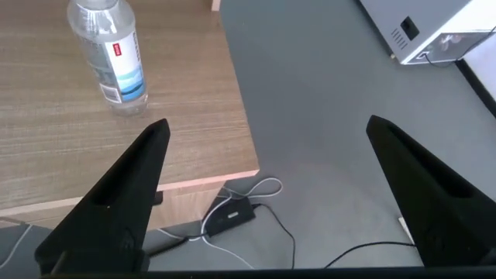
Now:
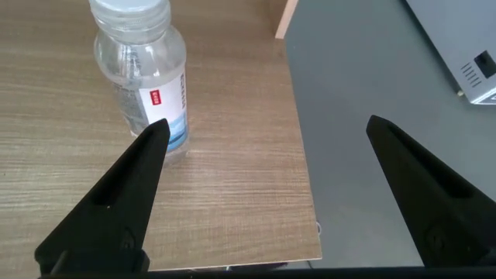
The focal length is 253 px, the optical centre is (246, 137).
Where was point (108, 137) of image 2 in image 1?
[78, 98]
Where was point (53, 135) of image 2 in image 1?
[31, 100]
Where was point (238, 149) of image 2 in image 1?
[188, 100]
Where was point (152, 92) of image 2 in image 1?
[114, 45]
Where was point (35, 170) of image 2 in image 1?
[21, 127]
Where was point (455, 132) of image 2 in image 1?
[389, 90]
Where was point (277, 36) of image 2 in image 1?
[213, 9]
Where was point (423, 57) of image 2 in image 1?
[359, 27]
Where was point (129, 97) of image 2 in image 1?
[97, 50]
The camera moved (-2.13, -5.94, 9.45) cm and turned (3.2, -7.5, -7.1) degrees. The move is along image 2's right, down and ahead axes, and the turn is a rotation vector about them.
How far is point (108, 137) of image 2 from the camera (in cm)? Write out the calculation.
Same point in image 1: (78, 98)
Lens distortion: small
Corrected for the turn = (78, 98) rotated by (-3.2, 7.5, 7.1) degrees = (128, 98)
Shift in y = 98 - 137 = -39 px
Pixels from centre = 98 - 137 = -39 px
Depth = (focal length × move down - pixels from centre × move ahead) / shift = (253 × (-5.94) - (-39) × 9.45) / (-39) = (-1502.82 - (-368.55)) / (-39) = -1134.27 / (-39) = 29.1 cm
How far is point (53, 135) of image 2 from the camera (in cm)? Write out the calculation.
Same point in image 1: (31, 100)
Lens distortion: small
Corrected for the turn = (31, 100) rotated by (-3.2, 7.5, 7.1) degrees = (89, 95)
Shift in y = 95 - 135 = -40 px
Pixels from centre = 95 - 137 = -42 px
Depth = (focal length × move down - pixels from centre × move ahead) / shift = (253 × (-5.94) - (-42) × 9.45) / (-40) = (-1502.82 - (-396.9)) / (-40) = -1105.92 / (-40) = 27.6 cm
